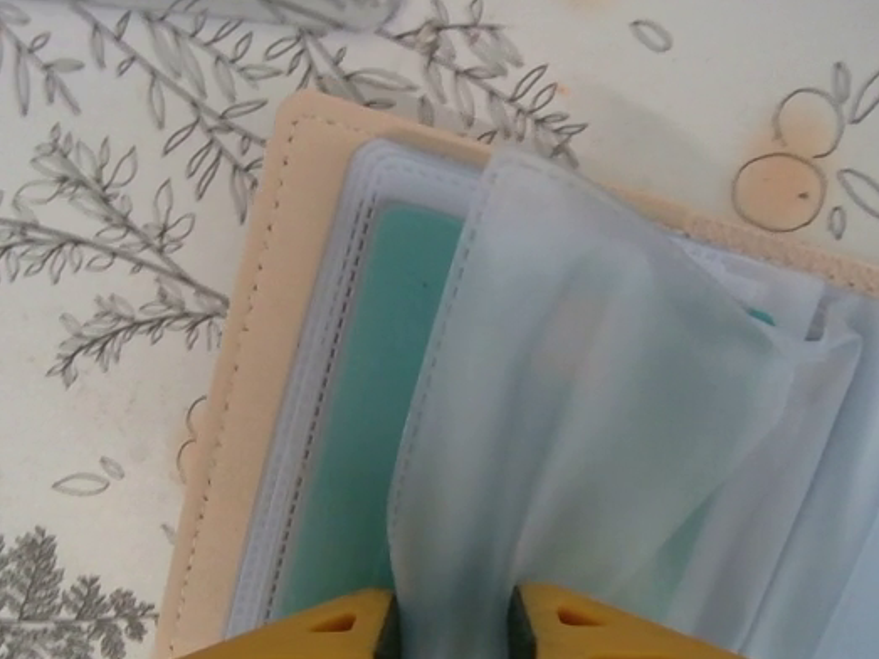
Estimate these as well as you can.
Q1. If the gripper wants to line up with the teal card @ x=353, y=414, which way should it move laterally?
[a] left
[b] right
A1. a

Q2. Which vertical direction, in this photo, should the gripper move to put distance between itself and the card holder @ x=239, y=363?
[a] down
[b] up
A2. a

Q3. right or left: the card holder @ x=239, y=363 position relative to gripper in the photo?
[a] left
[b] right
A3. a

